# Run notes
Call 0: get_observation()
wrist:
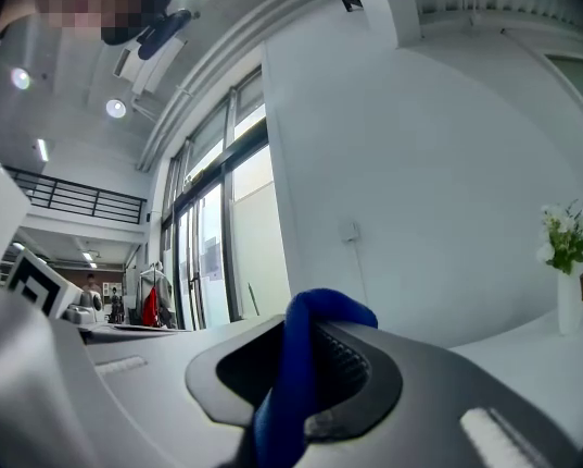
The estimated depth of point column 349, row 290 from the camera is 26.4 inches.
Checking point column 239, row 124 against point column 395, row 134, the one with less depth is point column 395, row 134.
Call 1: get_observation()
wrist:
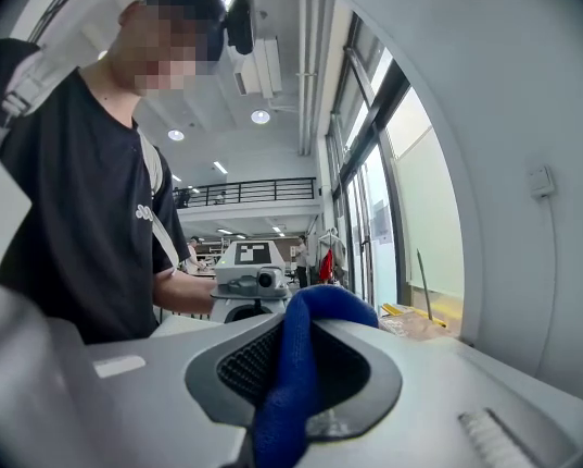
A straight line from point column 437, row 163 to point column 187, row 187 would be 267.7 inches long.
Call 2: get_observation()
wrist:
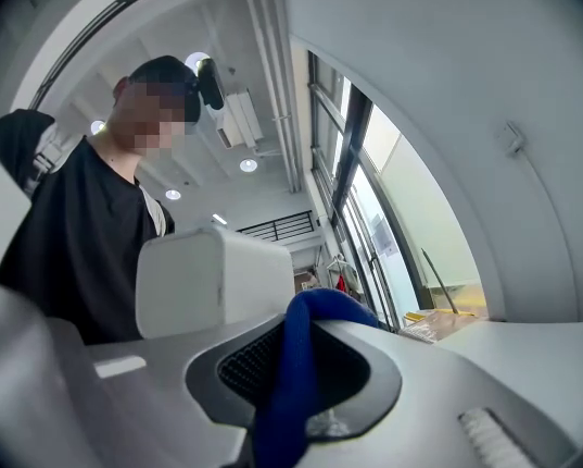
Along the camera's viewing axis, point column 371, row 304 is 100.5 inches out.
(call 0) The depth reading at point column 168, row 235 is 115.1 inches.
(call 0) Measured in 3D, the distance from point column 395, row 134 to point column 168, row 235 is 148.8 inches.
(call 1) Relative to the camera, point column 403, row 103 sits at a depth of 41.6 inches.
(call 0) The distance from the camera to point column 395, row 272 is 22.6 inches.
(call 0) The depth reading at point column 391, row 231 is 23.7 inches.
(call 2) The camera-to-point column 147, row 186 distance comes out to 161.9 inches.
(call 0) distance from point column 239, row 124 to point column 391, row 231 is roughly 95.5 inches
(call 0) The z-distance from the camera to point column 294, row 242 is 33.4 inches.
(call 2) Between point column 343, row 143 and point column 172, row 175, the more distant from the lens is point column 172, row 175.
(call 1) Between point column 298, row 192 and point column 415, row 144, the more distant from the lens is point column 298, row 192.
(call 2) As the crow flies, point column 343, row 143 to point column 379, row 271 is 67.6 inches.
